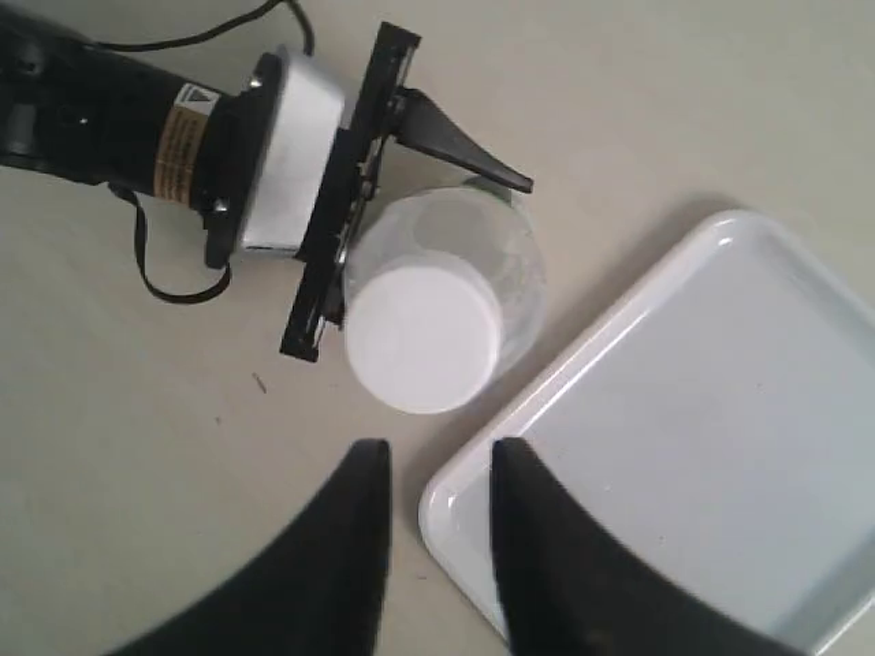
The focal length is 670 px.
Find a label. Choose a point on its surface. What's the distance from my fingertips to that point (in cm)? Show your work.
Where the fingertips would meet: at (444, 491), depth ~ 12.0 cm
Label: at (193, 108), depth ~ 29.7 cm
Ahead = object depth - fingertip depth = 29.7 - 12.0 = 17.7 cm
Right of the fingertips ~ -10.7 cm
Down from the fingertips ~ -11.9 cm
Straight-line distance = sqrt(ahead**2 + right**2 + down**2) = sqrt(17.7**2 + (-10.7)**2 + (-11.9)**2) = 23.9 cm
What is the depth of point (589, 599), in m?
0.07
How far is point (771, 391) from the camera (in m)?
0.36
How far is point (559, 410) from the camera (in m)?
0.38
